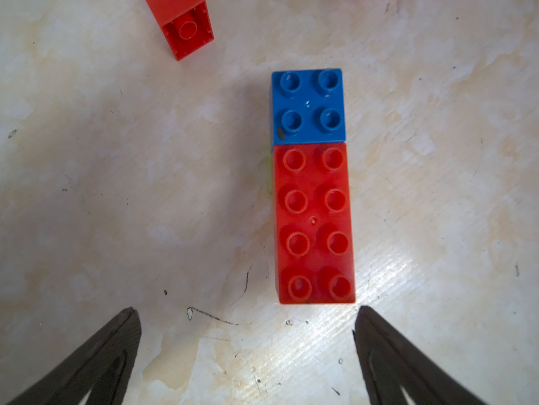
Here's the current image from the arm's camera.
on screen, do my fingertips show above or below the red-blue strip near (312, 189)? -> below
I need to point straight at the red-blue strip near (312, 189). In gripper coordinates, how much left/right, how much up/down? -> right 1.2 in; up 1.8 in
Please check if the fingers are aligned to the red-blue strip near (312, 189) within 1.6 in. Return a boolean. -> false
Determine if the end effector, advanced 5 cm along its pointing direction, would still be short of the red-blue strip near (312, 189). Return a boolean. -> false
